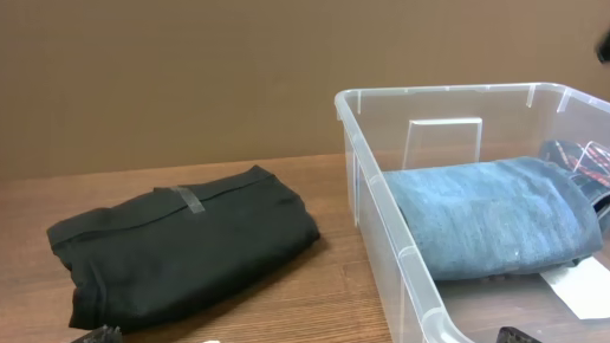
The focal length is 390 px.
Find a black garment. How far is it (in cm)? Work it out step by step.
Position in the image: (159, 256)
Endpoints: (76, 284), (304, 207)
Span in the image = √((304 - 76)² + (284 - 207)²) = 241 px
Physical span ≈ 22.5 cm
Depth = focal length × physical span / span in the image = 390 × 22.5 / 241 = 36.4 cm
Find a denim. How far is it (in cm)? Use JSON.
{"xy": [513, 215], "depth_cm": 34.5}
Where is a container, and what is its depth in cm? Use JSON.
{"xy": [421, 127], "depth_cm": 46.6}
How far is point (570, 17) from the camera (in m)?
0.560
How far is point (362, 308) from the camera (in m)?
0.338
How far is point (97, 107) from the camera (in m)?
0.548
